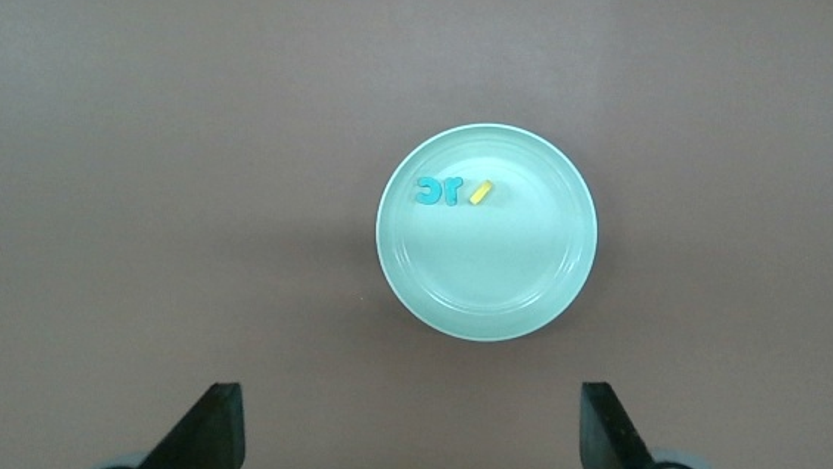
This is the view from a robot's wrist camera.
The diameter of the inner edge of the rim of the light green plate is 7.3 inches.
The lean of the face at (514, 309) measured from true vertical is 63°.
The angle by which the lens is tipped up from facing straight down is 11°.
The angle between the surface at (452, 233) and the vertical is 89°.
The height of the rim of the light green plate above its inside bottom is 0.7 inches.
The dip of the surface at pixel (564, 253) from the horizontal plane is 22°.
